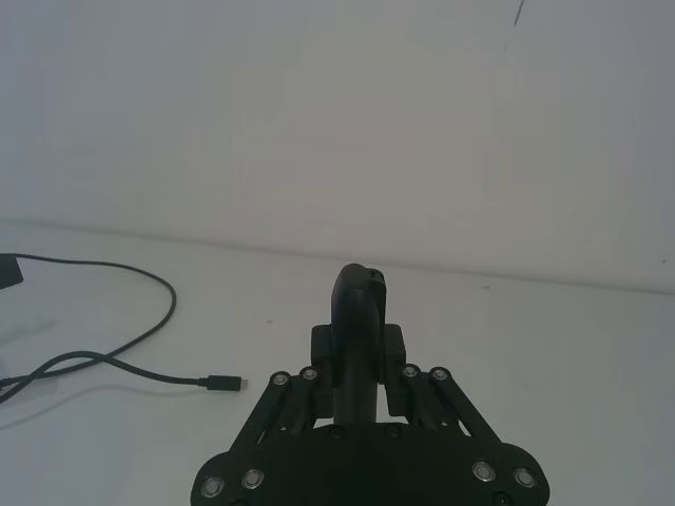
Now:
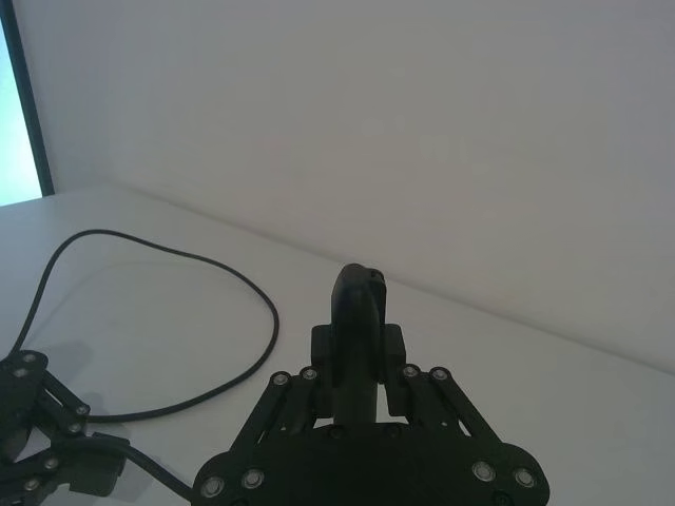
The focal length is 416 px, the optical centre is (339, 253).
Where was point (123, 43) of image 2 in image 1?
out of view
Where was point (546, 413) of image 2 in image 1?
hidden
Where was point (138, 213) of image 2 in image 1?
[25, 239]
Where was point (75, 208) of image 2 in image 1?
out of view
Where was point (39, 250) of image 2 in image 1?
out of view
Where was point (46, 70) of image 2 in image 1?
out of view
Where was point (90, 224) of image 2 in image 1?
out of view
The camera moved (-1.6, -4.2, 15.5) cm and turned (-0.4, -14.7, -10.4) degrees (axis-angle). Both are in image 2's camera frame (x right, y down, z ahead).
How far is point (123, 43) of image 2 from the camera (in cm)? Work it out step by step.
Match in image 1: out of view, so can't triangulate
Estimated depth ≈ 56.6 cm
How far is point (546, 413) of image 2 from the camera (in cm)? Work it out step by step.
Match in image 1: hidden, so can't triangulate
Estimated depth ≈ 33.2 cm
